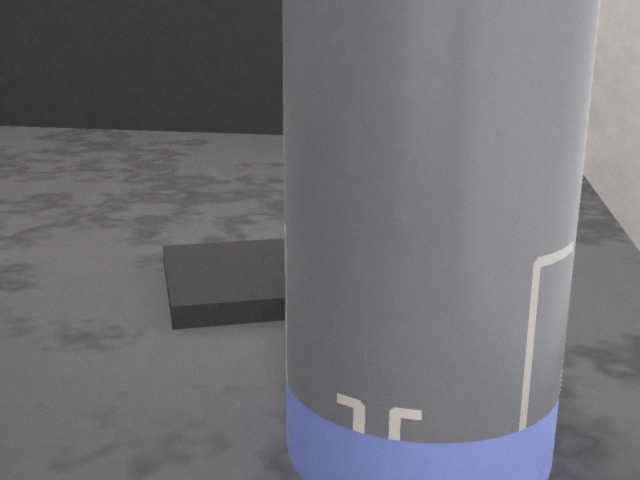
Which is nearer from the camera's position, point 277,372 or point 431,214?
point 431,214

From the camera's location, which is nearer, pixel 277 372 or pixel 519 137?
pixel 519 137

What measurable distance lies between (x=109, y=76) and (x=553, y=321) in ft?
1.508

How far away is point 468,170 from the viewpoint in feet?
0.363

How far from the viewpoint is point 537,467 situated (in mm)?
134

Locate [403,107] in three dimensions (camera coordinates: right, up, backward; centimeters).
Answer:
(1.2, 1.9, -10.9)

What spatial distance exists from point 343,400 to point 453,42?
5.9 centimetres

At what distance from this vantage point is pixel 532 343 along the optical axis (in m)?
0.123

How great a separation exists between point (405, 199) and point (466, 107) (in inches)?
0.62

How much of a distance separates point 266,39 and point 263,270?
1.009 feet

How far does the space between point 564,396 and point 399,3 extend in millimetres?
102

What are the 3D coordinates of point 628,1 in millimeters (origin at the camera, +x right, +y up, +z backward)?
(1026, 794, -2575)

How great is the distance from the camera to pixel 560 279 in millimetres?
125

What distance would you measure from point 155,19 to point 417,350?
44.4 centimetres

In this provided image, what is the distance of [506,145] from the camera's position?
0.111 meters

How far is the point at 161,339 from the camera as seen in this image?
19.8cm

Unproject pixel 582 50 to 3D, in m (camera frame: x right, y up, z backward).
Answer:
(0.039, 0.028, -0.115)

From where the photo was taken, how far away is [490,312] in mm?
118

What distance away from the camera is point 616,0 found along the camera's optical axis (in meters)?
2.602

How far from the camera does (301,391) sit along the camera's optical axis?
135 millimetres
